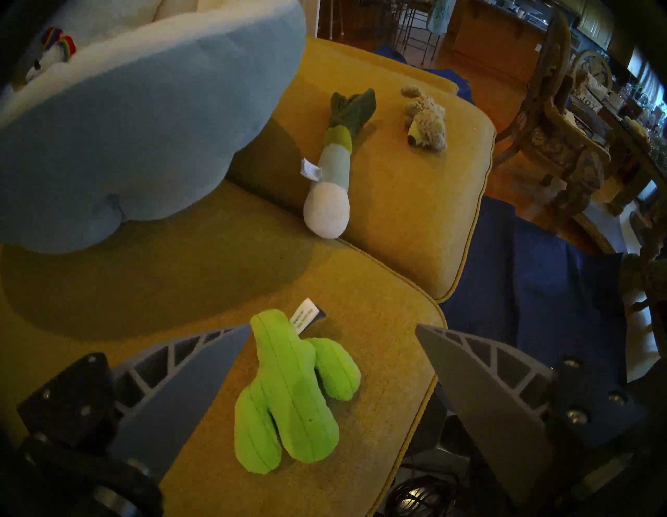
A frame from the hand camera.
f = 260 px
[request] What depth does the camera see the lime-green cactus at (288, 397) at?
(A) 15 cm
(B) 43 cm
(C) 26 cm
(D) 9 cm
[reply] (A)
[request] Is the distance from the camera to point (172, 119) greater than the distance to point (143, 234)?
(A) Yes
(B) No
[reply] (B)
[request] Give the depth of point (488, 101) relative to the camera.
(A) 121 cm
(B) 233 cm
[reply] (B)
